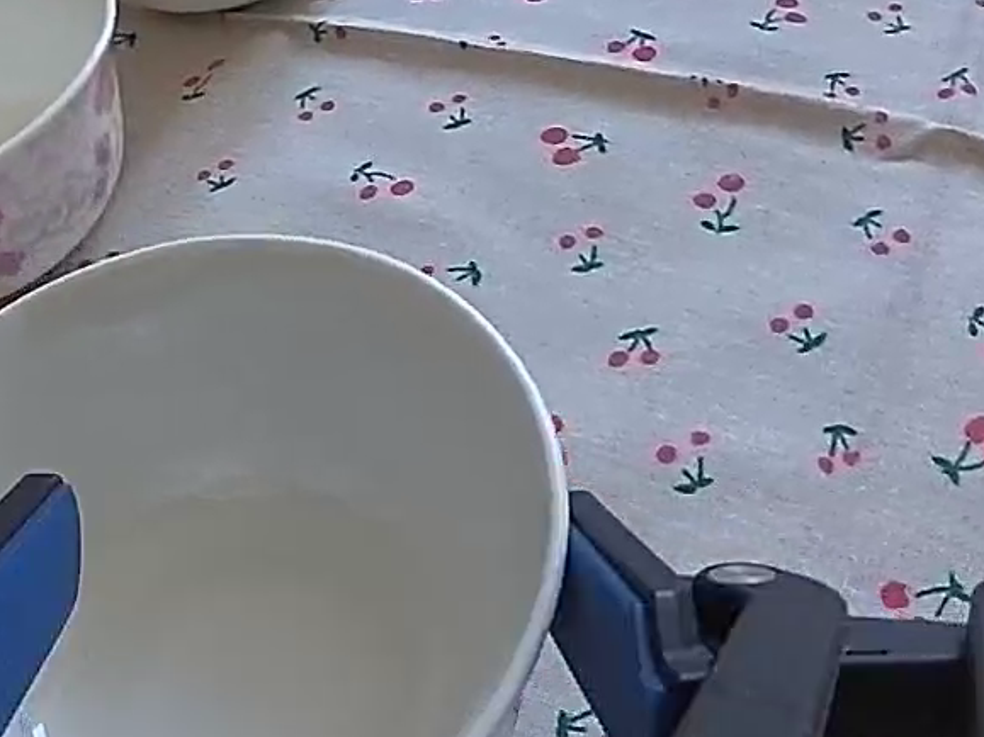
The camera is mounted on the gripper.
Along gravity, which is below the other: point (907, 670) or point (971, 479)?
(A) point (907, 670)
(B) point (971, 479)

(B)

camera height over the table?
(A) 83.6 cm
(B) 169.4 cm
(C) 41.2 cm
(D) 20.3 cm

(D)

